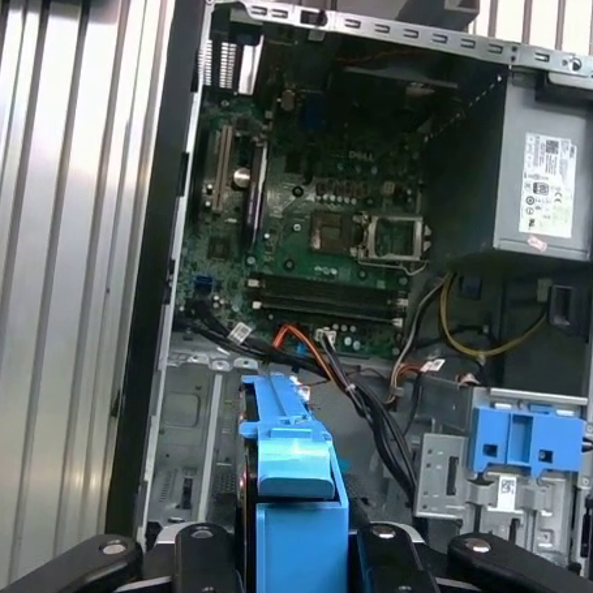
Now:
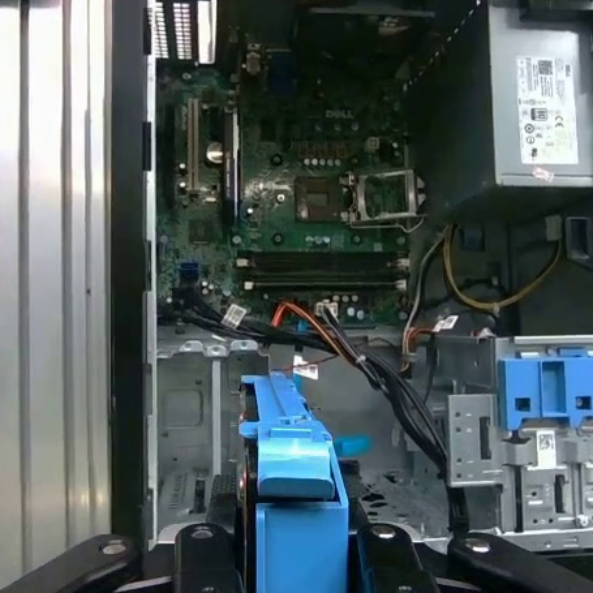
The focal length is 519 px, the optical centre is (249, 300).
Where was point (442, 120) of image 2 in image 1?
[454, 177]
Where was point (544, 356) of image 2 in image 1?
[515, 409]
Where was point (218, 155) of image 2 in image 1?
[244, 179]
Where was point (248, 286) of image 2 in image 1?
[256, 305]
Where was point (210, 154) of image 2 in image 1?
[237, 178]
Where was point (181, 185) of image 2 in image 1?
[207, 204]
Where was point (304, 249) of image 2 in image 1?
[312, 277]
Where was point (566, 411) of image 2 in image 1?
[529, 461]
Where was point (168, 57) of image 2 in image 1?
[210, 85]
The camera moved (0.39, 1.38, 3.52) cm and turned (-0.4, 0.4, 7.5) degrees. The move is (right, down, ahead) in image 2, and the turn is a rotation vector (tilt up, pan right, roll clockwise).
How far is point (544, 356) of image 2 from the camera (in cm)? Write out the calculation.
Match in image 1: (515, 409)
Lens distortion: small
With the camera's turn undone = (515, 409) rotated by (0.4, -0.4, -7.5) degrees = (522, 370)
Shift in x = 522 − 544 = -22 px
Pixels from centre = 522 − 249 = 273 px
Depth = (focal length × move right − pixels from centre × move ahead) ÷ shift = (519 × 0.39 − 273 × 3.52) ÷ (-22) = (202.41 − 960.96) ÷ (-22) = -758.55 ÷ (-22) = 34.5 cm
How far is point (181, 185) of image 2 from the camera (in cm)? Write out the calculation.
Match in image 1: (207, 204)
Lens distortion: small
With the camera's turn undone = (207, 204) rotated by (0.4, -0.4, -7.5) degrees = (191, 207)
Shift in y = 207 − 185 = 22 px
Pixels from centre = 207 − 300 = -93 px
Depth = (focal length × move down − pixels from centre × move ahead) ÷ shift = (519 × 1.38 − (-93) × 3.52) ÷ 22 = (716.22 − (-327.36)) ÷ 22 = 1043.58 ÷ 22 = 47.4 cm
